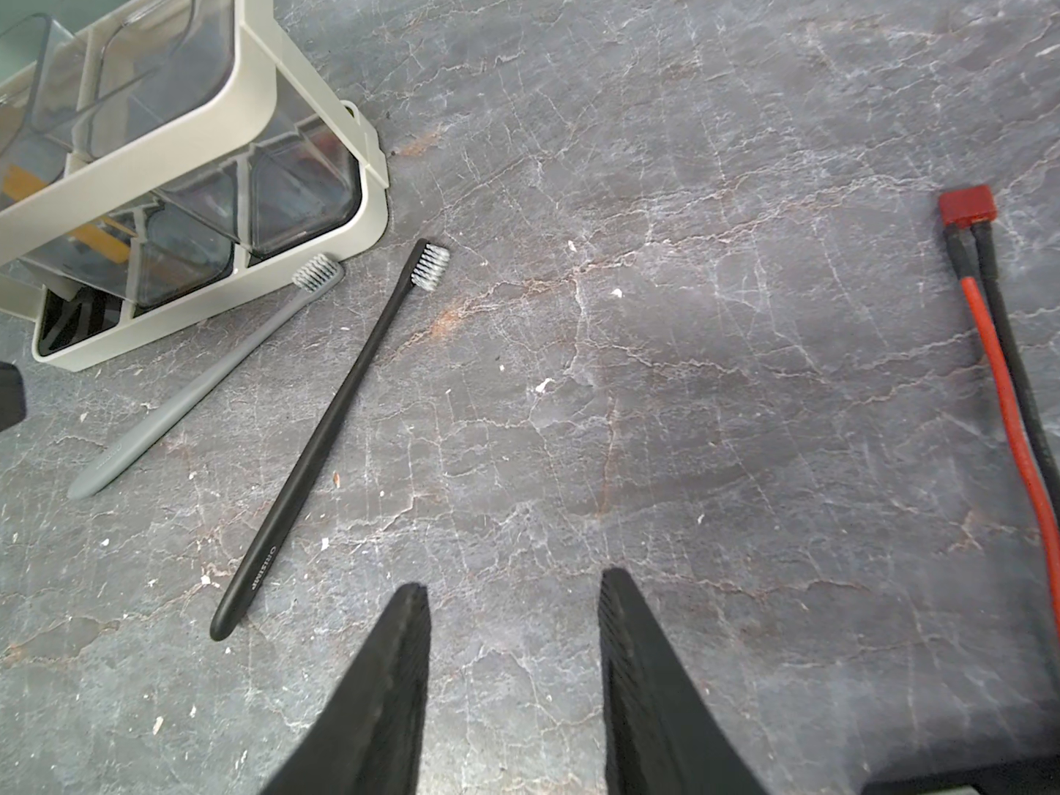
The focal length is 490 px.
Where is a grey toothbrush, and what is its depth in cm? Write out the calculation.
Position in the image: (319, 274)
Edge pixels: (68, 496), (335, 261)
Span in pixels = sqrt((335 - 68)^2 + (496 - 261)^2) = 356 px
Real span ≈ 18.3 cm
Distance = focal length * real span / span in pixels = 490 * 18.3 / 356 = 25.2 cm
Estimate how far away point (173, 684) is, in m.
0.216
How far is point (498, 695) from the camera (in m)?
0.174
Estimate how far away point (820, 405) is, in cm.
17.1
